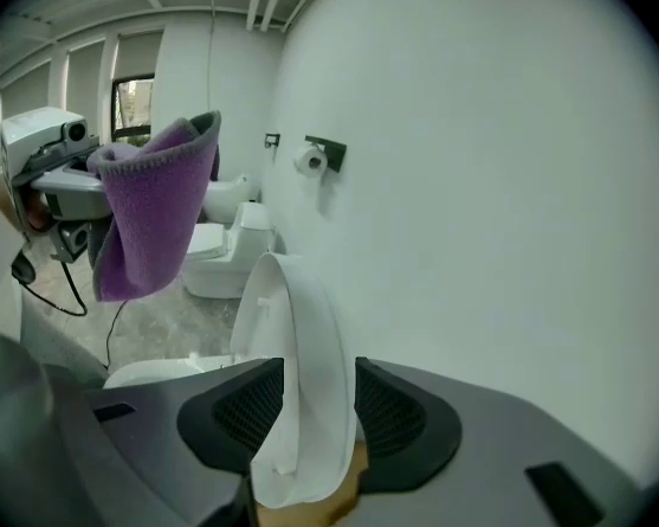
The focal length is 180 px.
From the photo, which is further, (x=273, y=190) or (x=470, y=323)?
(x=273, y=190)

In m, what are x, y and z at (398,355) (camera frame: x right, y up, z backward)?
(0.168, -0.220, -0.389)

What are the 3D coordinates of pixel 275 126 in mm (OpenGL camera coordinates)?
(-508, 1355, -1464)

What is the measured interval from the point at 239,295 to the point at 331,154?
1.116 meters

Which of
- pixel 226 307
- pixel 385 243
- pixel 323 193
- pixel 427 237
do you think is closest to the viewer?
pixel 427 237

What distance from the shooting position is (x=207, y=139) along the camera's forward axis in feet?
0.242

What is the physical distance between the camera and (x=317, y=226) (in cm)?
74.9

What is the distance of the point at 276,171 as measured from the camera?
4.574ft

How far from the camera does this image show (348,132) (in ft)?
1.728

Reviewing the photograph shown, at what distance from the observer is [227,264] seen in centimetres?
97.8

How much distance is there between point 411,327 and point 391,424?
341 millimetres

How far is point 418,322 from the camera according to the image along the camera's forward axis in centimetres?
35.1

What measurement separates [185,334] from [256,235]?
0.769 metres

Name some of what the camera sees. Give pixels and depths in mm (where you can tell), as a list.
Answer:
- toilet roll (311,156): 560 mm
- cloth (154,204)

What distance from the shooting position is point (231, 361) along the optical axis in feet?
1.535

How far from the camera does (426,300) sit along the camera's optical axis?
0.337 m

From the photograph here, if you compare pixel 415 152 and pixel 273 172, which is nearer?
pixel 415 152

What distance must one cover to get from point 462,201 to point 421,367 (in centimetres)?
33.6
